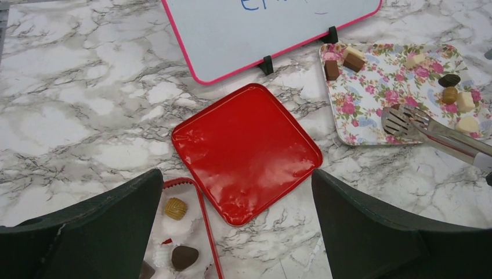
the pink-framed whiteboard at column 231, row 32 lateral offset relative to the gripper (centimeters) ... left by 1.8
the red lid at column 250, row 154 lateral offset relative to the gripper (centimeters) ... right by 1.2
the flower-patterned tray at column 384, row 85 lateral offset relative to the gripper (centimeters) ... right by 26.8
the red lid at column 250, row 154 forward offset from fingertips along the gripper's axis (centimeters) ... 16.0
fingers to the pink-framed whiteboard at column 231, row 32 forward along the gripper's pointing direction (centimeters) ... 31.4
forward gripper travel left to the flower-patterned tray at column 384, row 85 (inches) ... 11.9
